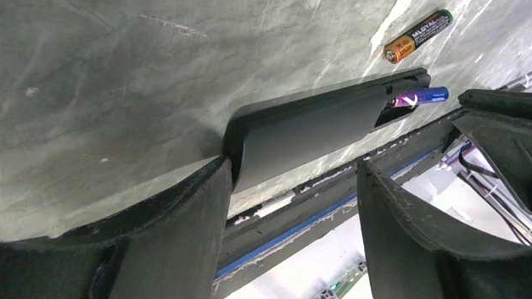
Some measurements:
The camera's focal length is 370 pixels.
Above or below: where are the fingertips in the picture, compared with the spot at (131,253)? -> Above
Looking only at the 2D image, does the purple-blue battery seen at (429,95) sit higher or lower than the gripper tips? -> Higher
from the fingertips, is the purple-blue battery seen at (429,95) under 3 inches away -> No
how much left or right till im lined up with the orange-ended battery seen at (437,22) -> Right by 2.9 inches
